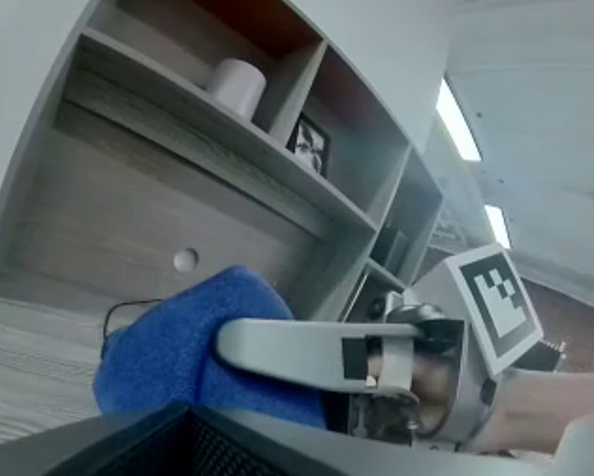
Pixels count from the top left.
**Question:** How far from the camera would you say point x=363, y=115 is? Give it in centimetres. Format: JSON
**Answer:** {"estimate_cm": 63.0}

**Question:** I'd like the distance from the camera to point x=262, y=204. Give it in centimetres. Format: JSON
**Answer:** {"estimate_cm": 59.0}

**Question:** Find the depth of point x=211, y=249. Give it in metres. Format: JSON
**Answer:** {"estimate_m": 0.538}

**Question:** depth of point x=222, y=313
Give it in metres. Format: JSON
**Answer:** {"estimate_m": 0.151}

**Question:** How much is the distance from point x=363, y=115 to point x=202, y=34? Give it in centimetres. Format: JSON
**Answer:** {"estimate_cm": 36.7}

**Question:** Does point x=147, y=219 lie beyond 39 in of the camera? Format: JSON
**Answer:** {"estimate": false}

